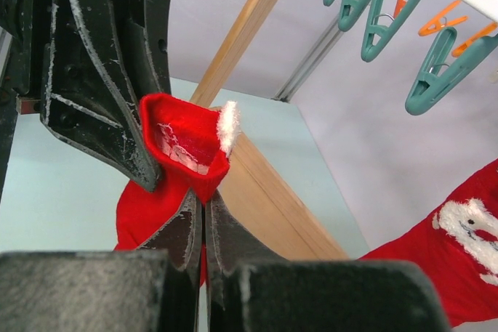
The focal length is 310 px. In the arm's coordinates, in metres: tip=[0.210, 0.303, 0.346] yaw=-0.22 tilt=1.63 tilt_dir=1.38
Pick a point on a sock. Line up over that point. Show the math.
Sock: pixel (457, 244)
Where the gripper would land: (203, 193)
Error right in the picture ~ 0.190 m
Error up in the picture ~ 0.012 m (measured parallel to the ground, though from here the point appears below the landing spot)
Picture right, in the arm's axes = (cos(yaw), sin(yaw)) = (cos(-0.22), sin(-0.22)) = (0.976, -0.218)
Picture up, in the arm's axes = (-sin(yaw), cos(yaw)) = (0.218, 0.976)
Move = error right * picture right + error up * picture up = 0.190 * (0.976, -0.218) + 0.012 * (0.218, 0.976) = (0.188, -0.030) m
New position = tip + move = (0.210, 0.303) + (0.188, -0.030) = (0.398, 0.273) m
Distance to move = sqrt(0.188**2 + (-0.030)**2) = 0.190 m
Lined up before the move (within 0.02 m)? 0.190 >= 0.02, so no
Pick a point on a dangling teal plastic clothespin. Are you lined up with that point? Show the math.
Dangling teal plastic clothespin: pixel (352, 4)
Where the gripper would land: (203, 193)
Error right in the picture ~ 0.117 m
Error up in the picture ~ 0.200 m
Picture right, in the arm's axes = (cos(yaw), sin(yaw)) = (cos(-0.22), sin(-0.22)) = (0.976, -0.218)
Picture up, in the arm's axes = (-sin(yaw), cos(yaw)) = (0.218, 0.976)
Move = error right * picture right + error up * picture up = 0.117 * (0.976, -0.218) + 0.200 * (0.218, 0.976) = (0.158, 0.170) m
New position = tip + move = (0.210, 0.303) + (0.158, 0.170) = (0.368, 0.473) m
Distance to move = sqrt(0.158**2 + 0.170**2) = 0.232 m
Lined up (within 0.02 m)? 0.232 >= 0.02, so no
